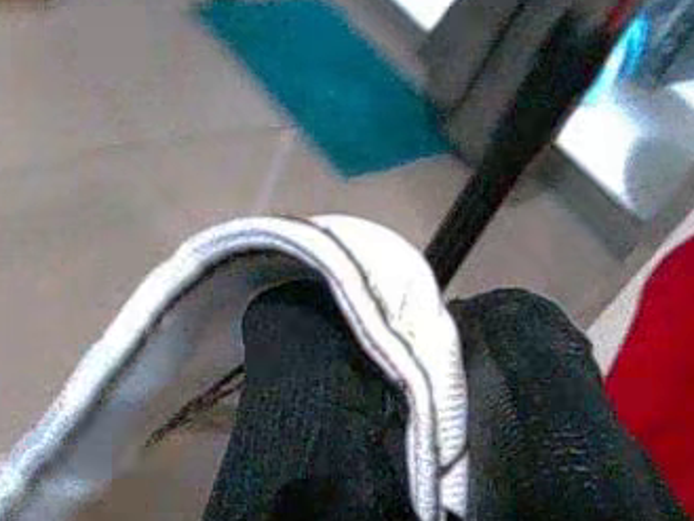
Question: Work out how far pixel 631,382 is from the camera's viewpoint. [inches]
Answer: The depth is 20.3 inches.

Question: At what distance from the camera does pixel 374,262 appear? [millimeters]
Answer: Roughly 79 millimeters.

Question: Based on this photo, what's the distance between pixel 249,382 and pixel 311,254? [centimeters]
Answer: Straight line: 1.4 centimeters.

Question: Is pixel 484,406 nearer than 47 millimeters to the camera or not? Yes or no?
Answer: No.

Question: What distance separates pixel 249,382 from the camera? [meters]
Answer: Maybe 0.072 meters.

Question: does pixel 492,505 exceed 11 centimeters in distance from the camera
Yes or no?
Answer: No.

